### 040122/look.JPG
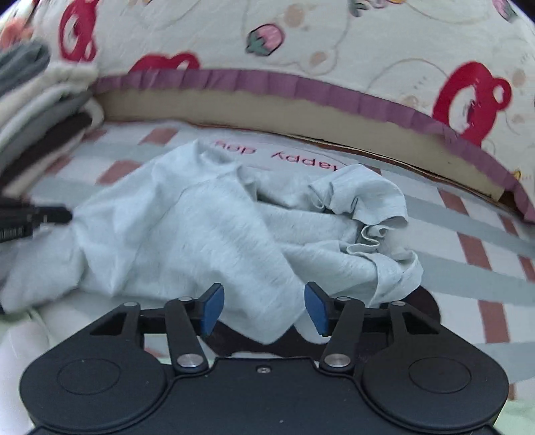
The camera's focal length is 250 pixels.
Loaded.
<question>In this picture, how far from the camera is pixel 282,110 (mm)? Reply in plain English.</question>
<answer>Around 450 millimetres.</answer>
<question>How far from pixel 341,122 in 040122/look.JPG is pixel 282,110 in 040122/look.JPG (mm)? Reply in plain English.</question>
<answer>I get 119 millimetres.</answer>
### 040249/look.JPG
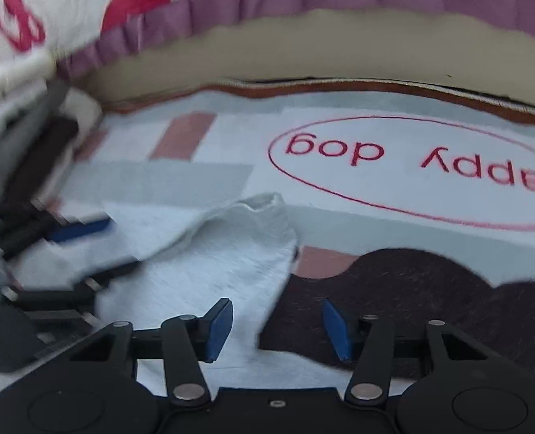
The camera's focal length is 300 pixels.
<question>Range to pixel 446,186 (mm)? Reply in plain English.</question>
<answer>Maybe 181 millimetres.</answer>
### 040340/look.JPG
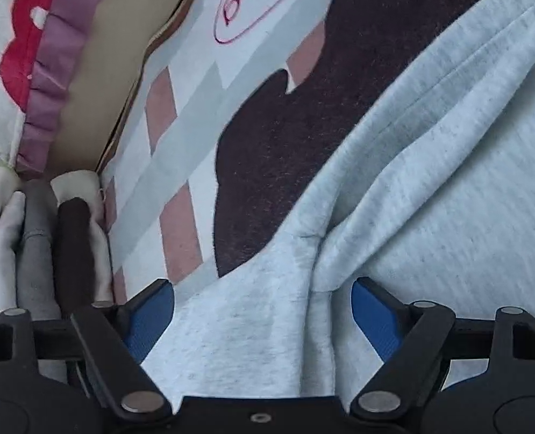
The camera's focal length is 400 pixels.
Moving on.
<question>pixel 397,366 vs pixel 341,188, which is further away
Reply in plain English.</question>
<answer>Pixel 341,188 is further away.</answer>
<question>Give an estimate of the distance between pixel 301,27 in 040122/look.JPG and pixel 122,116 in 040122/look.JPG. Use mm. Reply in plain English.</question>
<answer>Straight line: 472 millimetres.</answer>
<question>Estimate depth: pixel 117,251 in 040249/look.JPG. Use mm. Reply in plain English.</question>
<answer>250 millimetres from the camera.</answer>
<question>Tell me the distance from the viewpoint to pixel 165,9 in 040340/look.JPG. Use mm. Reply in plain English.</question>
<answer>I'd say 349 millimetres.</answer>
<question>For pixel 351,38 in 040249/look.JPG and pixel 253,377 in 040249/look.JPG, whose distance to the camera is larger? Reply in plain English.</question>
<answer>The more distant is pixel 351,38 in 040249/look.JPG.</answer>
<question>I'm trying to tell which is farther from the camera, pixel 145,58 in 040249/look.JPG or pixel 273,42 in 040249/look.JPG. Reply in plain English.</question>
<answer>I think pixel 145,58 in 040249/look.JPG.</answer>
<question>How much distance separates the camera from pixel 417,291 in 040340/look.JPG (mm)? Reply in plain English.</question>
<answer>About 130 millimetres.</answer>
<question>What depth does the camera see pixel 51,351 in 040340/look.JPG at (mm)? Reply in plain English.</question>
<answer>About 80 millimetres.</answer>
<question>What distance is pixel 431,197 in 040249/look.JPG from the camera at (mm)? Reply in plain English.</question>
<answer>That's 181 millimetres.</answer>
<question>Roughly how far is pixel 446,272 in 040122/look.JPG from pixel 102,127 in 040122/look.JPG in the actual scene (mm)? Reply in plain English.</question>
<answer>Around 761 millimetres, point to point.</answer>
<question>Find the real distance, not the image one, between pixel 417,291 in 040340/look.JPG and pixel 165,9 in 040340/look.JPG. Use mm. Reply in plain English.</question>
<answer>Estimated: 355 millimetres.</answer>
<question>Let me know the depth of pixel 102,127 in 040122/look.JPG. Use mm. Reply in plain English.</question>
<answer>491 millimetres or so.</answer>
